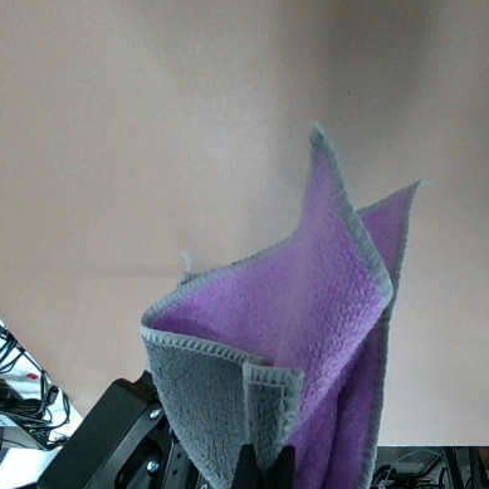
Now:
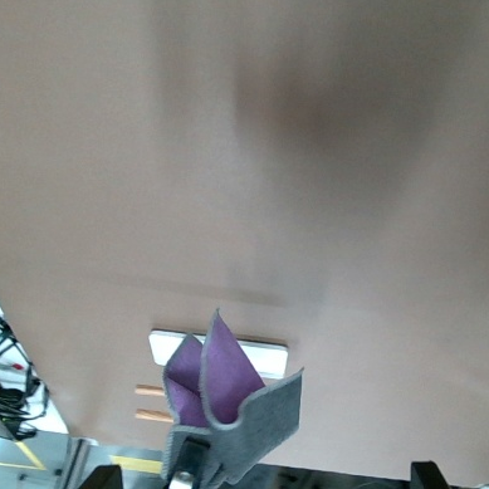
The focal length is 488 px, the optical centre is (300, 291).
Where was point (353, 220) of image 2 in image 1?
[347, 168]
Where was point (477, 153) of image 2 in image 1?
[476, 67]
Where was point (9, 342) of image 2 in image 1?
[17, 352]
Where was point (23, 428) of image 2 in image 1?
[52, 437]
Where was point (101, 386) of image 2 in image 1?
hidden
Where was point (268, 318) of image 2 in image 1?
hidden
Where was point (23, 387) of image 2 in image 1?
[39, 396]
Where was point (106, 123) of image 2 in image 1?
[57, 95]
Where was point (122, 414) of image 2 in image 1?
hidden
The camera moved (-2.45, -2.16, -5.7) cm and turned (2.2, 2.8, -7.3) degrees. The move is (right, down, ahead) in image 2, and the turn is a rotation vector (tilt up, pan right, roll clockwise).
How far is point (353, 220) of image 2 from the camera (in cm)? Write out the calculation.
In image 1: (347, 168)
Lens distortion: small
Without the rotation = (347, 168) rotated by (-2.2, -2.8, 7.3) degrees = (337, 194)
Shift in y = 194 - 220 = -26 px
Pixels from centre = 194 - 291 = -97 px
Depth = (focal length · move down - pixels from centre · move ahead) / shift = (488 · (-2.16) - (-97) · (-5.7)) / (-26) = (-1054.08 - 552.9) / (-26) = -1606.98 / (-26) = 61.8 cm
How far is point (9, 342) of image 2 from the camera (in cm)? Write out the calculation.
In image 1: (17, 352)
Lens distortion: small
Without the rotation = (17, 352) rotated by (-2.2, -2.8, 7.3) degrees = (-24, 334)
Shift in x = -24 - 9 = -33 px
Pixels from centre = -24 - 300 = -324 px
Depth = (focal length · move right - pixels from centre · move ahead) / shift = (488 · (-2.45) - (-324) · (-5.7)) / (-33) = (-1195.6 - 1846.8) / (-33) = -3042.4 / (-33) = 92.2 cm
